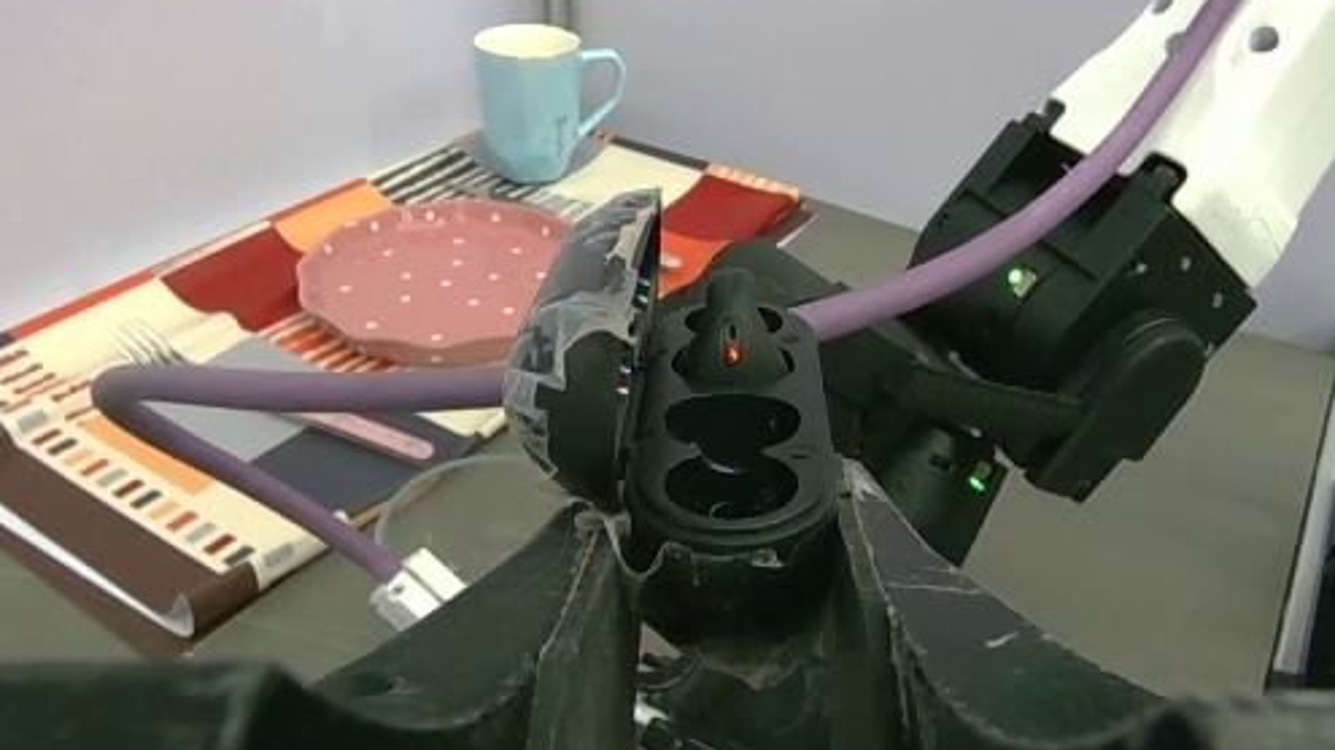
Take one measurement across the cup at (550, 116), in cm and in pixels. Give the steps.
True size ≈ 12.1 cm
Endpoints: (550, 28), (550, 179)
Apparent size = 179 − 28 = 151 px
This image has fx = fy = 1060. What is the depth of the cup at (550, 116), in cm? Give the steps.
Depth = focal length × true size ÷ apparent size = 1060 × 12.1 ÷ 151 = 84.9 cm
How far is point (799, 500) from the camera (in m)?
0.115
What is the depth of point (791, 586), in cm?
11.3
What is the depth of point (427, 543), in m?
0.515
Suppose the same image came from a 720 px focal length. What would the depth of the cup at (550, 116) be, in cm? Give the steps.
Depth = focal length × true size ÷ apparent size = 720 × 12.1 ÷ 151 = 57.7 cm
